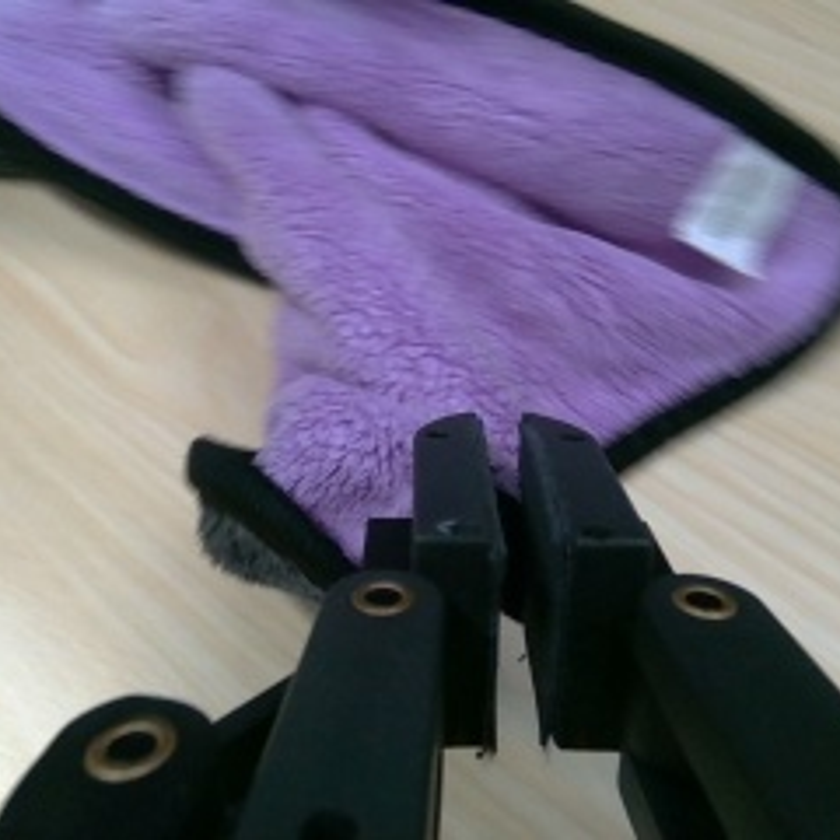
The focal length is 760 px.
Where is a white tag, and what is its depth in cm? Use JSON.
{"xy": [733, 204], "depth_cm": 18.4}
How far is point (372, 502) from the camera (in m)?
0.13
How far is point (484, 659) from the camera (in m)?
0.08
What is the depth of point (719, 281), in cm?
18.1
